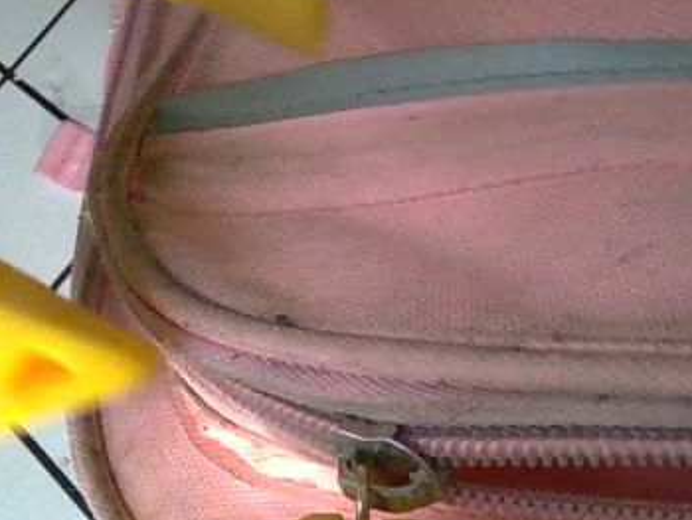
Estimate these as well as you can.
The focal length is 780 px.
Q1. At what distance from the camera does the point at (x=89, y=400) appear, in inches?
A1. 3.6 inches.

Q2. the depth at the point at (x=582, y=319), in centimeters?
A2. 8.6 centimeters.

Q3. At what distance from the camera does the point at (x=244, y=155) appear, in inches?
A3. 4.7 inches.

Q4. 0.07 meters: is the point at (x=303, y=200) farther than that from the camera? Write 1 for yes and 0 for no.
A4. 1

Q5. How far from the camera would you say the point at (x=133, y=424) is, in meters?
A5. 0.127 meters.

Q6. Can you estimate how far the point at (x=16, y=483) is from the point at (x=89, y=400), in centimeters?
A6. 21.3 centimeters.

